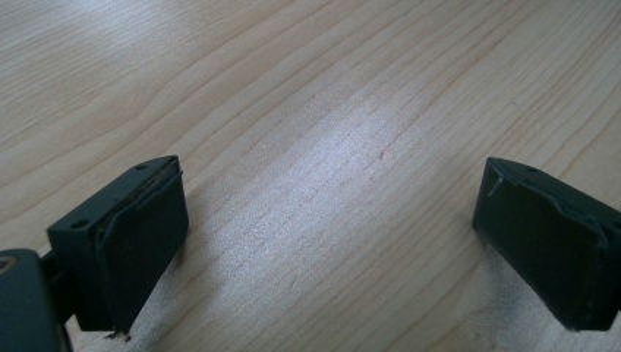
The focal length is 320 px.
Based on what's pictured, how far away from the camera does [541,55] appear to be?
129 mm

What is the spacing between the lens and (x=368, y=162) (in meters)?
0.108

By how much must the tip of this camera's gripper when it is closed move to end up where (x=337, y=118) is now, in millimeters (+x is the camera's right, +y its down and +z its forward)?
(0, -23, 3)

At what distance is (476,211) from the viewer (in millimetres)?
96

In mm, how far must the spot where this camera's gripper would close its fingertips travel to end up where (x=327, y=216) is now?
16

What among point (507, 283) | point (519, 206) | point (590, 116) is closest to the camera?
point (519, 206)

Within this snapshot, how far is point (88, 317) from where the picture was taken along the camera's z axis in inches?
2.39

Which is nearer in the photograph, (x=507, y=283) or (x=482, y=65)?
(x=507, y=283)

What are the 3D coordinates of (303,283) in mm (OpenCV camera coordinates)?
(-2, 31, 92)

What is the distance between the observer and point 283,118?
114mm

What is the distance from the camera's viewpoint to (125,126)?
11.2 cm

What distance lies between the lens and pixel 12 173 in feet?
0.341

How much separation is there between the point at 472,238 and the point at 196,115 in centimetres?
10.1

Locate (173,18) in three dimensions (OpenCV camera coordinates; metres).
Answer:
(-0.058, -0.066, 0.133)

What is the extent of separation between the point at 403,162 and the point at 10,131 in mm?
137

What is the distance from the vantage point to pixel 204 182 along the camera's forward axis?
0.342ft

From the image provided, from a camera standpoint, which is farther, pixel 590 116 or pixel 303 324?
pixel 590 116

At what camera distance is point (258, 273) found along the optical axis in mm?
93

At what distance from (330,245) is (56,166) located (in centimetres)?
9.4

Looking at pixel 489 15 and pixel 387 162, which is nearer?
pixel 387 162

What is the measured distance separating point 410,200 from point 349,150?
26 mm

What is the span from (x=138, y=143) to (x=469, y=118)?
0.388 feet

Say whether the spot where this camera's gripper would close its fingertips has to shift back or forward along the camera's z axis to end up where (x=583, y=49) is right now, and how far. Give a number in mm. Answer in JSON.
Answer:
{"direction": "forward", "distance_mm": 19}

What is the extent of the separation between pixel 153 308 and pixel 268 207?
0.043m

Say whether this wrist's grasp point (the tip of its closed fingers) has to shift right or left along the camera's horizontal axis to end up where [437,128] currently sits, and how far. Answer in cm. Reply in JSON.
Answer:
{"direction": "right", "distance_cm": 3.6}

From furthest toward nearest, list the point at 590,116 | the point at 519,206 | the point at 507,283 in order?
the point at 590,116 > the point at 507,283 > the point at 519,206

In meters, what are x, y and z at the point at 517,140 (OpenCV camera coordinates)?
(0.074, -0.013, 0.113)
